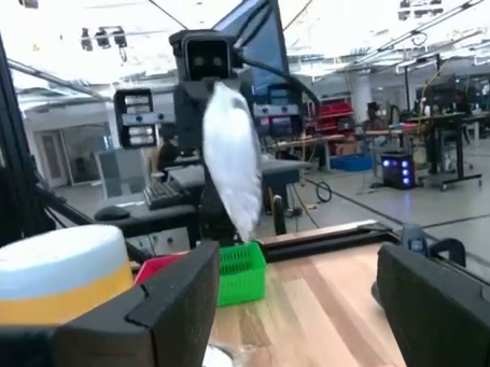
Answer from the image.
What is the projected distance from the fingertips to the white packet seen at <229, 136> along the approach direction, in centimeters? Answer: The along-axis distance from the fingertips to the white packet seen at <229, 136> works out to 13.6 centimeters.
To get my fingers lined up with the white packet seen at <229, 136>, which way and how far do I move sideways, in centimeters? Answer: The lateral move that lines the hand up with the white packet seen at <229, 136> is 3.5 centimeters to the left.
